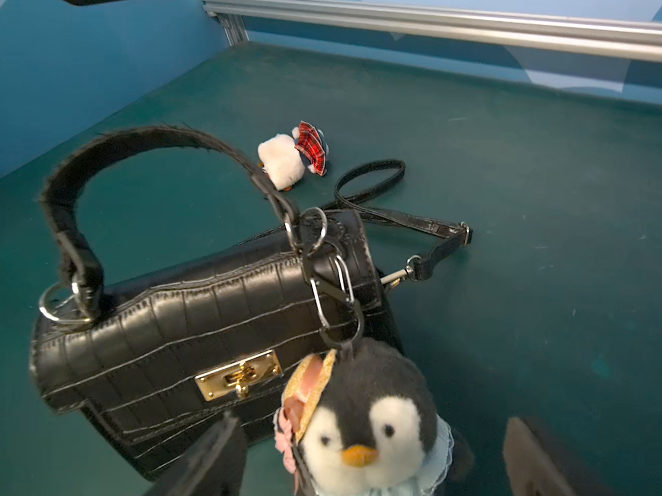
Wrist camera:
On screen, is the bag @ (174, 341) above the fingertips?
yes
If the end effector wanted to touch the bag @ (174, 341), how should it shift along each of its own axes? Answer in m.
left: 0.10 m / down: 0.03 m / forward: 0.07 m
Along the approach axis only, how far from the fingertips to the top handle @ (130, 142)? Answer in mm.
around 105 mm
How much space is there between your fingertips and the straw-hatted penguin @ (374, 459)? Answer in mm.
around 58 mm
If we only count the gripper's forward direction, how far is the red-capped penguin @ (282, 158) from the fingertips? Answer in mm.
around 354 mm
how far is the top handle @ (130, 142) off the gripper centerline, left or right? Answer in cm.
left: 11 cm
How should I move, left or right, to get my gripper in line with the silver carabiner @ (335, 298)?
left
